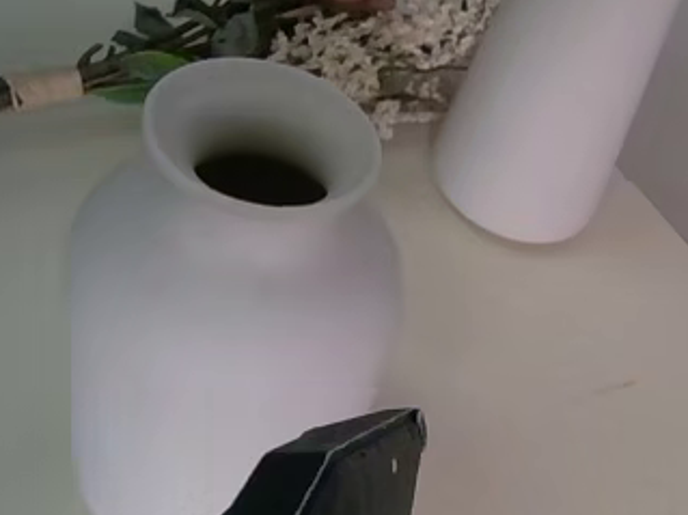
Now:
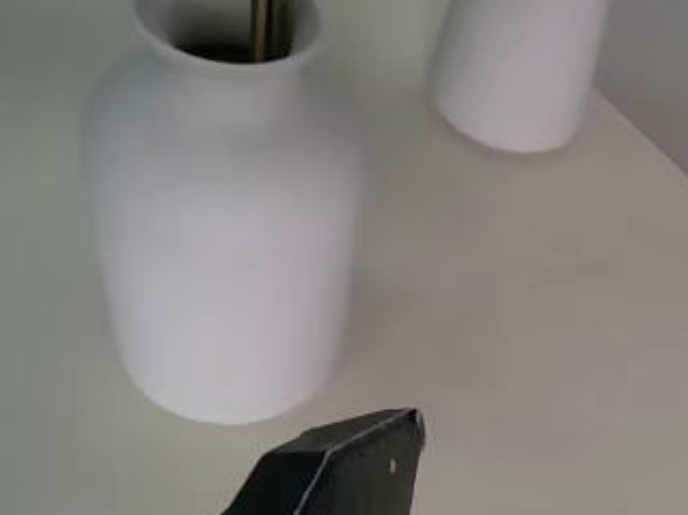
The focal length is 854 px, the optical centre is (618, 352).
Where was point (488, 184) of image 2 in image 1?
[507, 281]
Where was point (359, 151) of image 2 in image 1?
[397, 292]
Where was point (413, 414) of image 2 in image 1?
on the gripper
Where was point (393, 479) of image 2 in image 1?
on the gripper
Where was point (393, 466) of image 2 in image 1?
on the gripper
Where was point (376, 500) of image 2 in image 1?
on the gripper
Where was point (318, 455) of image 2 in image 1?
on the gripper
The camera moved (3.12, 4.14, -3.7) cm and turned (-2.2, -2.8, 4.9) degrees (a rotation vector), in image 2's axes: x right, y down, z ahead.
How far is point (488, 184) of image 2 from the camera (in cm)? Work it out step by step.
Match in image 1: (507, 281)
Lens distortion: small
Without the rotation = (507, 281) rotated by (2.2, 2.8, -4.9) degrees = (542, 256)
Shift in y = 256 − 184 = 72 px
Pixels from centre = 256 − 352 = -96 px
Depth = (focal length × move down − pixels from centre × move ahead) / shift = (854 × 4.14 − (-96) × (-3.7)) / 72 = (3535.56 − 355.2) / 72 = 3180.36 / 72 = 44.2 cm
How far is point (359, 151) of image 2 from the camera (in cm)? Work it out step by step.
Match in image 1: (397, 292)
Lens distortion: small
Without the rotation = (397, 292) rotated by (2.2, 2.8, -4.9) degrees = (435, 277)
Shift in y = 277 − 151 = 126 px
Pixels from centre = 277 − 352 = -75 px
Depth = (focal length × move down − pixels from centre × move ahead) / shift = (854 × 4.14 − (-75) × (-3.7)) / 126 = (3535.56 − 277.5) / 126 = 3258.06 / 126 = 25.9 cm
